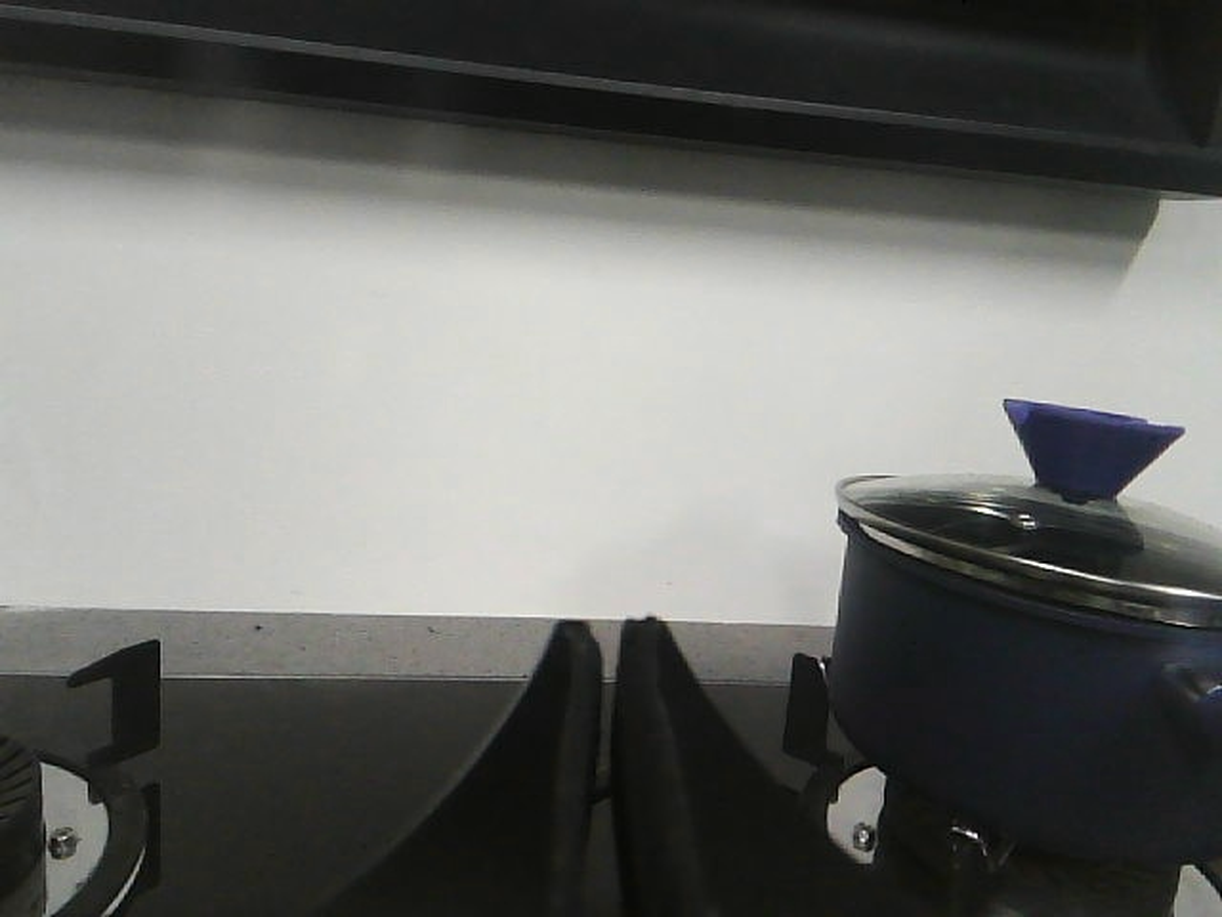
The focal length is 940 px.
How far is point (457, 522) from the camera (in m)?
0.59
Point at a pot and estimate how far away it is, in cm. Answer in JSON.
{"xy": [1030, 688], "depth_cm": 29.6}
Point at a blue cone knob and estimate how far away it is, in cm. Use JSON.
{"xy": [1091, 442], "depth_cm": 33.0}
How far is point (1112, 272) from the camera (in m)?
0.62
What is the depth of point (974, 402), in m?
0.63
